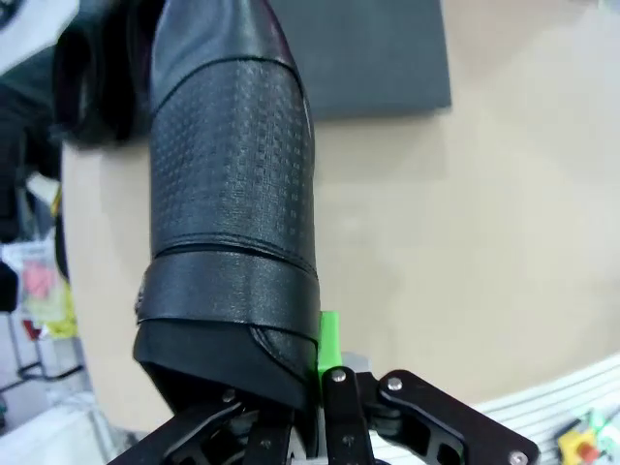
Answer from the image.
Prompt: The surface at (201,177) or the surface at (493,88), which one's closer? Use a full sentence.
Response: When the surface at (493,88) and the surface at (201,177) are compared by distance to the camera, the closer is the surface at (201,177).

Prompt: The surface at (326,77) or the surface at (135,182), which one's closer? Use a full sentence.
Response: When the surface at (135,182) and the surface at (326,77) are compared by distance to the camera, the closer is the surface at (326,77).

Prompt: The surface at (62,59) or the surface at (31,362), which one's closer? Use a full sentence.
Response: When the surface at (31,362) and the surface at (62,59) are compared by distance to the camera, the closer is the surface at (62,59).

Prompt: If I'm looking through this camera, how far away is the surface at (58,204)? [m] Use a full sentence.
Response: Seen from the camera, the surface at (58,204) lies at a depth of 0.909m.

Prompt: What is the true 3D distance from the surface at (62,59) to the surface at (31,362)? [m] Use a full sentence.
Response: The real-world distance between the surface at (62,59) and the surface at (31,362) is approximately 1.706m.

